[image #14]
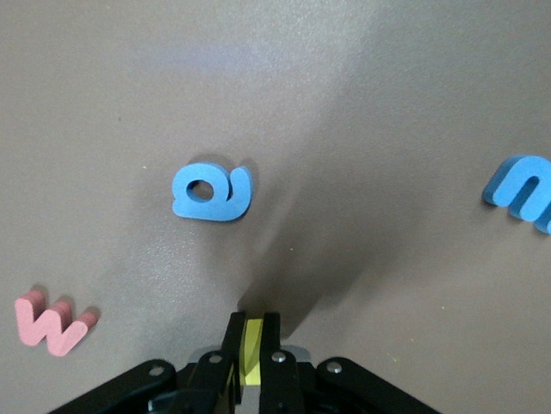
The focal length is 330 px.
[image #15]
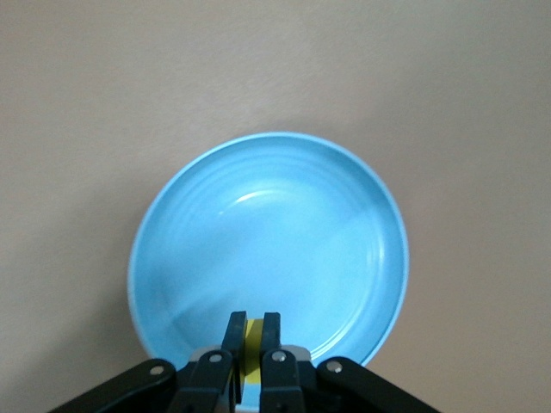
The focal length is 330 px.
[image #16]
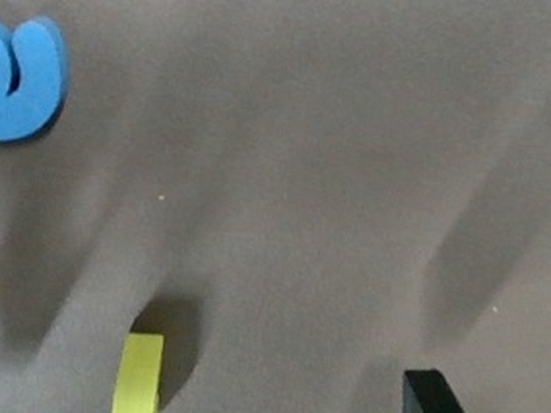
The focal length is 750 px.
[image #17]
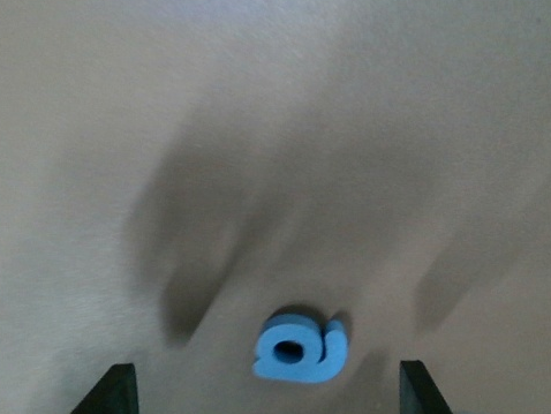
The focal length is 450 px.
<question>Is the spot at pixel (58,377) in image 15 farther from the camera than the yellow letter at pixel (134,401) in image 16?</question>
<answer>yes</answer>
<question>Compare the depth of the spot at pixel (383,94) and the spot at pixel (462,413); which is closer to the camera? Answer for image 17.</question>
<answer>the spot at pixel (383,94)</answer>
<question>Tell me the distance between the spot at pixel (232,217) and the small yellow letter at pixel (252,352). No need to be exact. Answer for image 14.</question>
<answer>approx. 0.06 metres</answer>
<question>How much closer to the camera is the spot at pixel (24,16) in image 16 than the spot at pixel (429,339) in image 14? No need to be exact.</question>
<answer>0.02 metres</answer>
